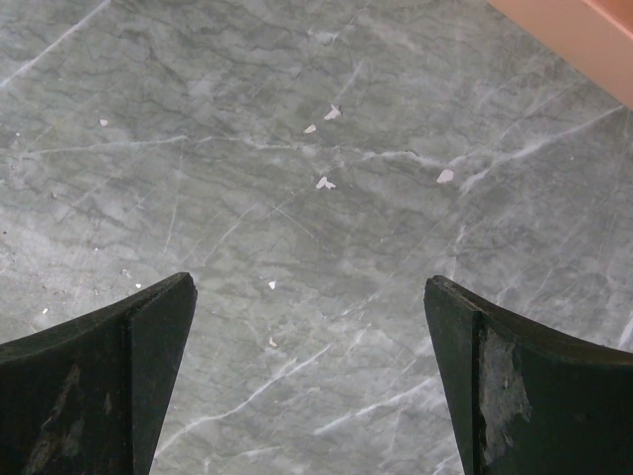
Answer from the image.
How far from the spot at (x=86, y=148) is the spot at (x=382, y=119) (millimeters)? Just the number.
171
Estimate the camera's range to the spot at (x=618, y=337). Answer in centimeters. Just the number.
24.9
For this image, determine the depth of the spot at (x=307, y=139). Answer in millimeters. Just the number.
229
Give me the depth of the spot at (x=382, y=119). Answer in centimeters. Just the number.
23.0
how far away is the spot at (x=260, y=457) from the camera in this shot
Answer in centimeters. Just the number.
24.5
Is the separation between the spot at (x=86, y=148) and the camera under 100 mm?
No
